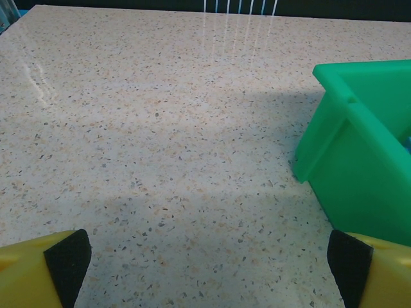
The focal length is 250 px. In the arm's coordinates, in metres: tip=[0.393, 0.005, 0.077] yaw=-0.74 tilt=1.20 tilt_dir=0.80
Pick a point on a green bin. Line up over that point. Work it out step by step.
Green bin: at (359, 167)
Where the gripper would land: (202, 289)
Gap right in the image ≈ 0.081 m
Gap up in the image ≈ 0.047 m
Image right, in the arm's axes = (cos(yaw), sin(yaw)) = (cos(-0.74), sin(-0.74)) = (0.738, -0.674)
Image up, in the arm's axes = (-sin(yaw), cos(yaw)) = (0.674, 0.738)
Move = gap right × image right + gap up × image up = 0.081 × (0.738, -0.674) + 0.047 × (0.674, 0.738) = (0.091, -0.020) m
Goal = tip + move = (0.393, 0.005) + (0.091, -0.020) = (0.484, -0.015) m
Length of the move = √(0.091² + (-0.020)²) = 0.093 m
Already lined up (within 0.02 m)? 0.093 ≥ 0.02, so no
